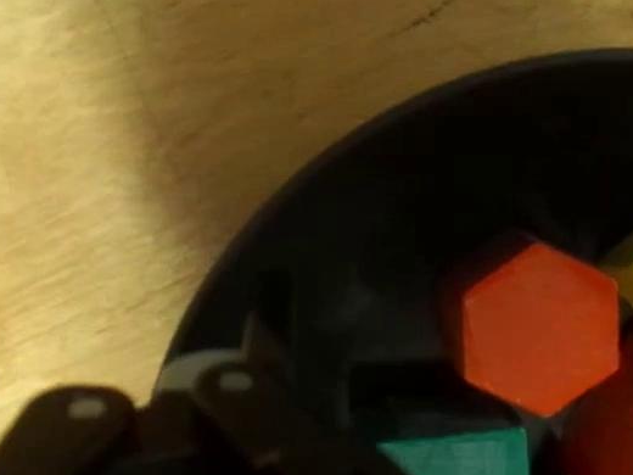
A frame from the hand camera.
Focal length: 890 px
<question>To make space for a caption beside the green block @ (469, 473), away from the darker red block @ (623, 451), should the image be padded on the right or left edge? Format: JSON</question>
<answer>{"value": "left"}</answer>
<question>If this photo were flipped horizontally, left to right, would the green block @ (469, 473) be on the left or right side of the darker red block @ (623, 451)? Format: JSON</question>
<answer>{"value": "right"}</answer>
